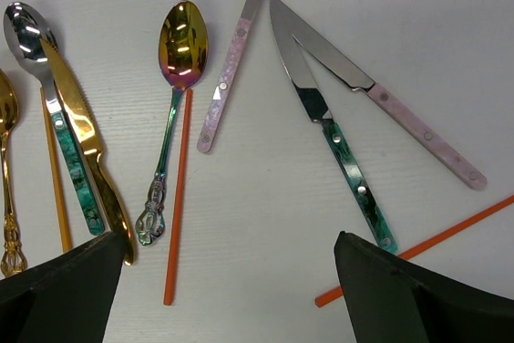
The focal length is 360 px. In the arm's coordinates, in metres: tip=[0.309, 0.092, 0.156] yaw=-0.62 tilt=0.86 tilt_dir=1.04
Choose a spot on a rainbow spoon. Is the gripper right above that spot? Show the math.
Rainbow spoon: pixel (180, 50)
Going straight down, the gripper lands at: (250, 215)
Error right in the image ≈ -0.053 m
Error up in the image ≈ 0.132 m
Image right, in the arm's axes = (cos(yaw), sin(yaw)) = (cos(-0.62), sin(-0.62)) = (0.814, -0.581)
Image up, in the arm's axes = (-sin(yaw), cos(yaw)) = (0.581, 0.814)
Move = error right × image right + error up × image up = -0.053 × (0.814, -0.581) + 0.132 × (0.581, 0.814) = (0.034, 0.138) m
New position = tip + move = (0.309, 0.092) + (0.034, 0.138) = (0.343, 0.230) m
Distance to move = √(0.034² + 0.138²) = 0.142 m
Lined up (within 0.02 m)? 0.142 ≥ 0.02, so no
